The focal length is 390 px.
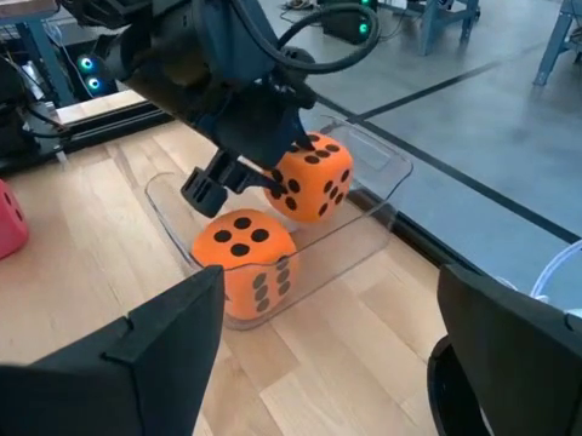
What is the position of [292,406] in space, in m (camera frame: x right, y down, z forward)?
(0.002, 0.164, 0.341)

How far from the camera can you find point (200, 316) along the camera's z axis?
8.7cm

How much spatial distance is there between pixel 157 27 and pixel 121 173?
0.37m

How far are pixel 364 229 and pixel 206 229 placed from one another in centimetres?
16.5

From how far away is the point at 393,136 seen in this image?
2.30 meters

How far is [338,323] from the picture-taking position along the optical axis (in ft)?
1.31

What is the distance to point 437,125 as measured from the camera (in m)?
2.38

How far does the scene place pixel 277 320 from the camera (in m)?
0.41

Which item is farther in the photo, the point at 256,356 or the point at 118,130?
the point at 118,130

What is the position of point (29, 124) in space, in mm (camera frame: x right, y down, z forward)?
(-424, -152, 643)

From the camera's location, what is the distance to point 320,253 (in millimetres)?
390

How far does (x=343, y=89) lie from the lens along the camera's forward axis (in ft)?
9.17

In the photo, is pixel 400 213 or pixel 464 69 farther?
pixel 464 69

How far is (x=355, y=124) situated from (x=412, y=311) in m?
2.14

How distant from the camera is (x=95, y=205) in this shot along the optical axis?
0.56m

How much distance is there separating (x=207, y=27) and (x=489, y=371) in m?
0.27

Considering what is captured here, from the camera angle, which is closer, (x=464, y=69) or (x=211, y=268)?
(x=211, y=268)

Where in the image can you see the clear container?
[366, 200]
